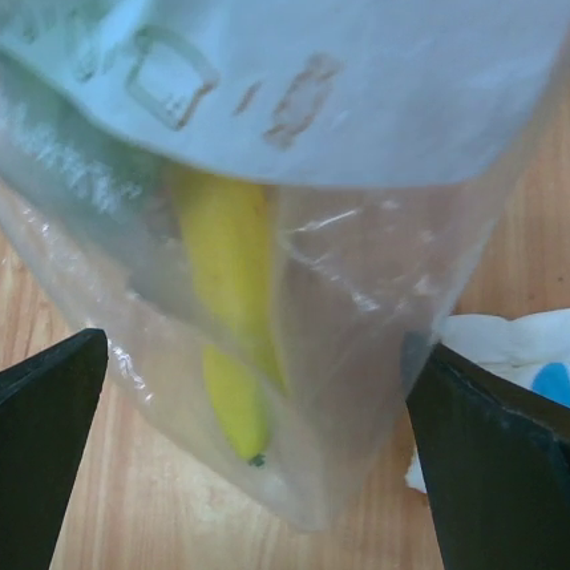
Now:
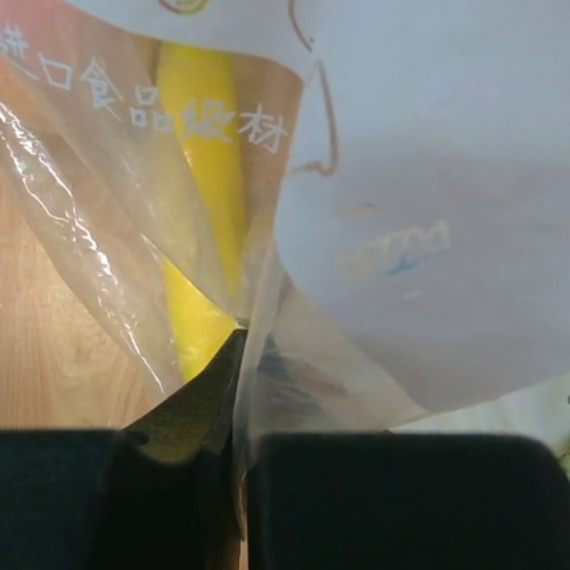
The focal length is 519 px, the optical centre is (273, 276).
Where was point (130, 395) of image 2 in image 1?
[266, 542]
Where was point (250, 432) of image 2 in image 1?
on the gripper
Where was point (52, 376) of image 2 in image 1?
[186, 521]
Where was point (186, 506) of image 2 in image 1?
on the gripper
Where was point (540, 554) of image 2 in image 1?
on the gripper
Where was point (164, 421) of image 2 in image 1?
on the gripper
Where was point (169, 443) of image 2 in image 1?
on the gripper
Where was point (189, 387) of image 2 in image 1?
on the gripper
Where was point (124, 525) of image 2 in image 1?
on the gripper
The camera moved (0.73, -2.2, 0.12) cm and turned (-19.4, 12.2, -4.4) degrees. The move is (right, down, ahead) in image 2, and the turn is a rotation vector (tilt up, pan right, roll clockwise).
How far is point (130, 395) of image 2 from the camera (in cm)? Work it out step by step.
In image 1: (266, 542)
Lens distortion: small
With the camera's turn undone = (266, 542) rotated by (19.4, -12.2, 4.4) degrees = (146, 345)
Parallax in y = 345 - 395 = -50 px
Pixels from centre = 345 - 276 = 69 px
Depth = (focal length * move down - pixels from centre * move ahead) / parallax = (519 * (-2.2) - 69 * 0.12) / (-50) = (-1141.8 - 8.28) / (-50) = -1150.08 / (-50) = 23.0 cm
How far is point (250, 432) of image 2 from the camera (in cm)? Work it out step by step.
In image 1: it moves with the camera, so can't triangulate
Estimated depth: about 7.9 cm
